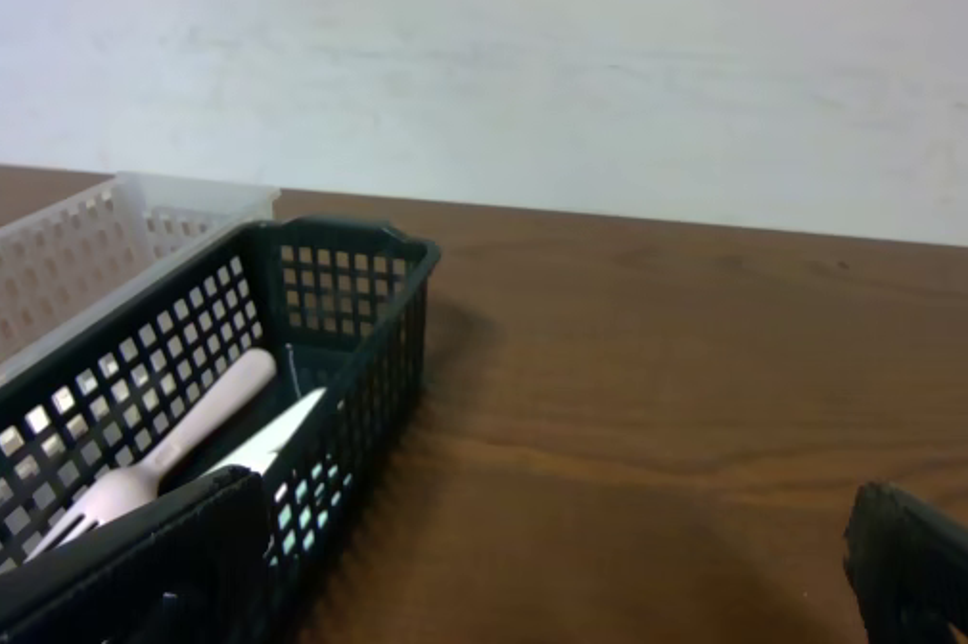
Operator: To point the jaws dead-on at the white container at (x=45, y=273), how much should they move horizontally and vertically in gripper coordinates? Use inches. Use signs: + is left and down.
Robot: [+11.6, +2.5]
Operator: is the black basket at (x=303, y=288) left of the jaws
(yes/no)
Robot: Yes
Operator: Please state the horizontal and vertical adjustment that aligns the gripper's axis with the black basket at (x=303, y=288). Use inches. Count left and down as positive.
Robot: [+6.1, +3.3]
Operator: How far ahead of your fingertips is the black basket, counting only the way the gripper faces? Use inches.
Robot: 10.9
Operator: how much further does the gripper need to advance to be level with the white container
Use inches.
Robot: 10.0
